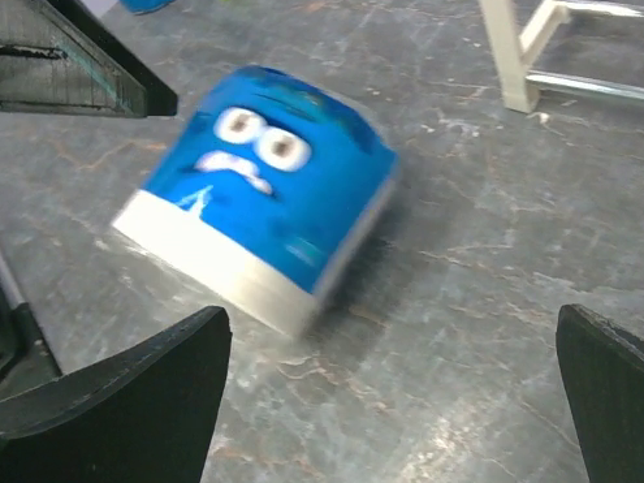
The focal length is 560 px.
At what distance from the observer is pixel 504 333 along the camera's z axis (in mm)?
275

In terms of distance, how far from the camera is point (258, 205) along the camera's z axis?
0.249 m

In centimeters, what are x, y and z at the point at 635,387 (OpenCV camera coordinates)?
(5.6, 2.6, 9.4)

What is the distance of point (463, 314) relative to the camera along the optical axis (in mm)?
291

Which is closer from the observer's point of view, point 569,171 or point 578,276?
point 578,276

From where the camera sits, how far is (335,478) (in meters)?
0.282

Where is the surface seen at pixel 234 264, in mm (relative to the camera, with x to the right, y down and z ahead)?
(-36, 10, 245)

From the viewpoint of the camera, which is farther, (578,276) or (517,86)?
(517,86)

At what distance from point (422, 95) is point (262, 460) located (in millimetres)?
250

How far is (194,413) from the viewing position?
12.6 centimetres

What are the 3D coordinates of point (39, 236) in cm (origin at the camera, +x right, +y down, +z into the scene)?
(-23.3, -0.4, 50.2)

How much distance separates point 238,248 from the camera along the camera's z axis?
0.246 m

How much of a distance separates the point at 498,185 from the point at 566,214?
0.146 ft

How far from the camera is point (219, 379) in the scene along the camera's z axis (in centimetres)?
14.5

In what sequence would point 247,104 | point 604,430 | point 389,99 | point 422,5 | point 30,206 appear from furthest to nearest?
point 30,206
point 422,5
point 389,99
point 247,104
point 604,430

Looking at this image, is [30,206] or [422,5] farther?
[30,206]

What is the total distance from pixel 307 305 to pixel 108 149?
0.336 metres

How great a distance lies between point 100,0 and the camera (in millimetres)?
679

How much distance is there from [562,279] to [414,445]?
0.369 feet

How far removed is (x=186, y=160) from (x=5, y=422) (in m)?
0.193

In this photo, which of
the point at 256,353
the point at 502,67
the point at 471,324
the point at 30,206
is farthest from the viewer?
the point at 30,206

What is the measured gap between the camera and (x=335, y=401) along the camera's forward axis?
302 millimetres

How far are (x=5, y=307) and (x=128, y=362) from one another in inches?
16.37
